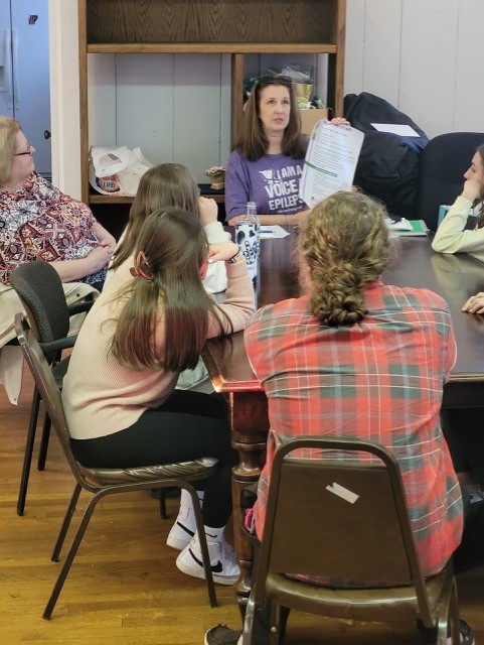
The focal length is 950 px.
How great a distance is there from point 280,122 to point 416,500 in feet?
8.87

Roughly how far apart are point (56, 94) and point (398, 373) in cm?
371

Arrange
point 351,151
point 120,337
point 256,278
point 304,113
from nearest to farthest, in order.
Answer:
point 120,337 → point 256,278 → point 351,151 → point 304,113

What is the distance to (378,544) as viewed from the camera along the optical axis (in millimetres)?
1620

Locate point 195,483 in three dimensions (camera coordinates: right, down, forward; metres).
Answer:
(-0.13, 0.44, 2.57)

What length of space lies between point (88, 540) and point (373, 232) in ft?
4.86

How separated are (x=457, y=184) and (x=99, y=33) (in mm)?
1925

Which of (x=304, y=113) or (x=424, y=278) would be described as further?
(x=304, y=113)

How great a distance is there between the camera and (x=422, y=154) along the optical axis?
15.3ft

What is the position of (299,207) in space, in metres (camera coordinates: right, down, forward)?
(0.25, -0.51, 4.16)

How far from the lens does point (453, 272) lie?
298 cm

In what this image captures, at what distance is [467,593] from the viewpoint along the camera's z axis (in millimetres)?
2463

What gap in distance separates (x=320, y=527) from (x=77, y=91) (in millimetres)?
3728

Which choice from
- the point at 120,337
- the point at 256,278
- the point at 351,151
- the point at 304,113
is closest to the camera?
the point at 120,337

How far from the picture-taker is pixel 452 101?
5.10m

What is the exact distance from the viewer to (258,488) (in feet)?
6.12

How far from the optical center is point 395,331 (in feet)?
5.49

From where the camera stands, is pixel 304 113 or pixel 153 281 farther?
pixel 304 113

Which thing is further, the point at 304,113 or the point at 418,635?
the point at 304,113

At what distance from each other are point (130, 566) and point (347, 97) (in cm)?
306

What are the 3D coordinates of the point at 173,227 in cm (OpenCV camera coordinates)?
(-16, -22, 218)

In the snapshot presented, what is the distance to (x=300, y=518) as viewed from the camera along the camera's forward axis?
1623 millimetres

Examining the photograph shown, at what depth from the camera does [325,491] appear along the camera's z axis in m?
1.58
